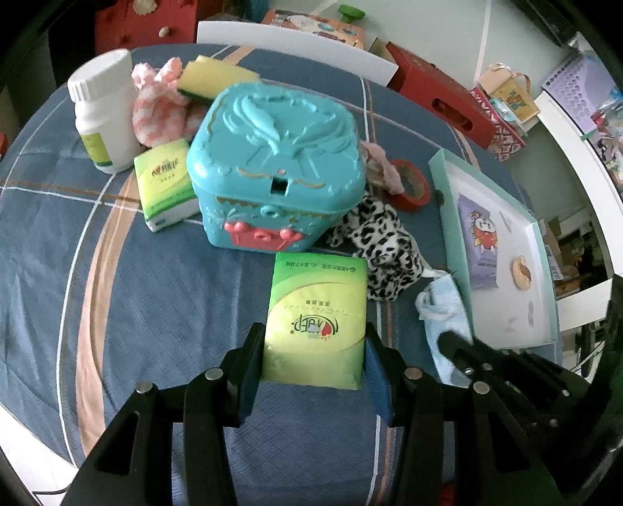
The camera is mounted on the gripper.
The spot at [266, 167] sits 85 millimeters from the camera.
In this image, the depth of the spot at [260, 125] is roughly 87 millimeters.
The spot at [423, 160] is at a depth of 260 millimeters.
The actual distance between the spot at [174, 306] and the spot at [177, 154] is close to 107 millimeters.
